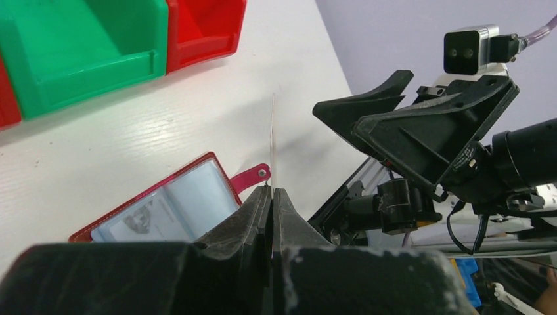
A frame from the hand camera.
**Question:** Which half of a non-mirrored copy of this photo contains the green bin at (84, 46), right or left?
A: right B: left
**Answer:** B: left

**Question:** If the wrist turned the camera toward the card holder at (180, 208), would it be turning right or left?
A: right B: left
**Answer:** B: left

